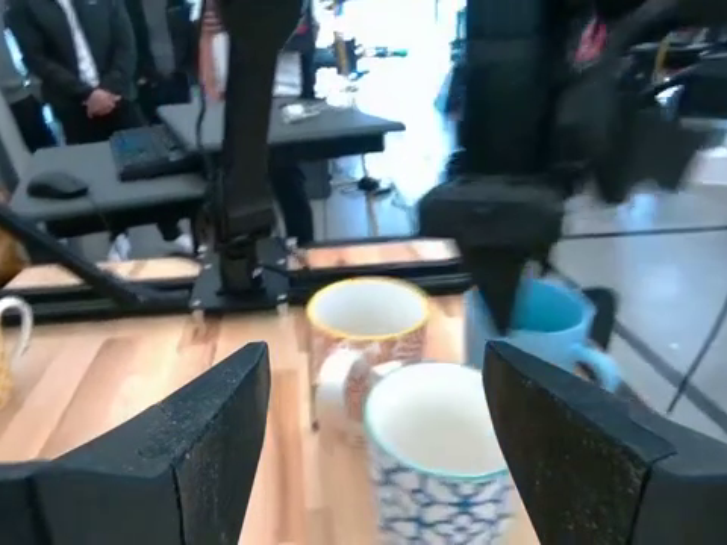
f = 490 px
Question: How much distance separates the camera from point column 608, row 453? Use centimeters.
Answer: 7 centimeters

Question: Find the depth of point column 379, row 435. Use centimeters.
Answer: 24 centimeters

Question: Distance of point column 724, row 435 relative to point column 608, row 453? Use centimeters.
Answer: 195 centimeters

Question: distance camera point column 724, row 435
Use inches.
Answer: 63 inches

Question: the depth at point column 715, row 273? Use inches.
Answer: 102 inches

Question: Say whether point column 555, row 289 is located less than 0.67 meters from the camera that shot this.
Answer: Yes

